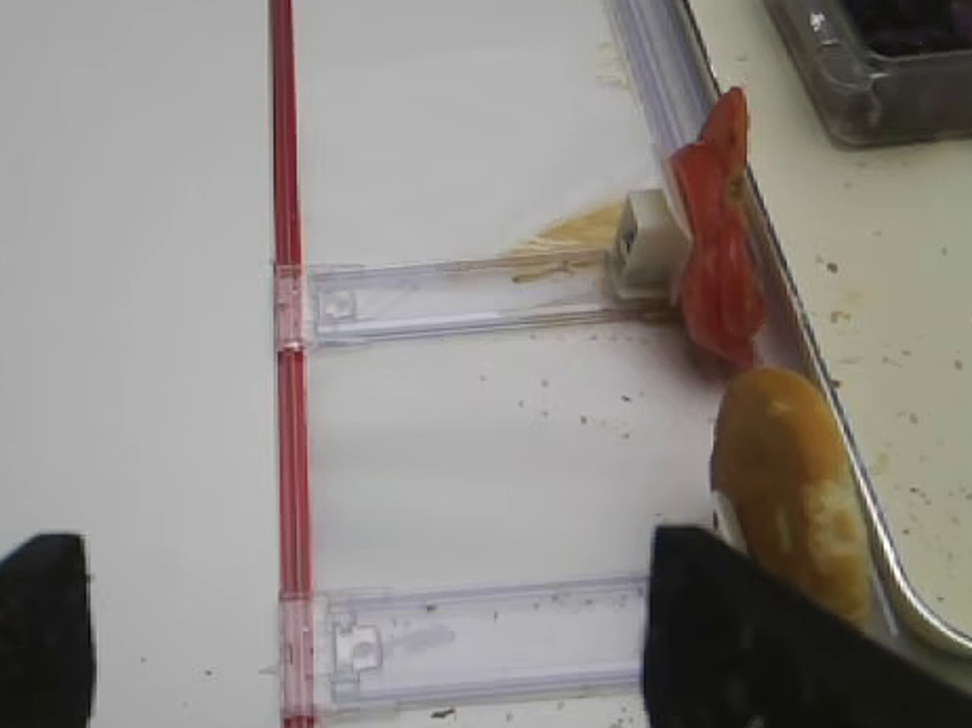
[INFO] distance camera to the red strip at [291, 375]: 39 cm.
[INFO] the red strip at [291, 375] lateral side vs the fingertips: Left.
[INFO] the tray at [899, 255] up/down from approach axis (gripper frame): 4 cm down.
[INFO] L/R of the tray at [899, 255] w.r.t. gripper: Right.
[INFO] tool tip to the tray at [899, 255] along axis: 29 cm.
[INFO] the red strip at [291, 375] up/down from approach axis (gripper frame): 8 cm down.
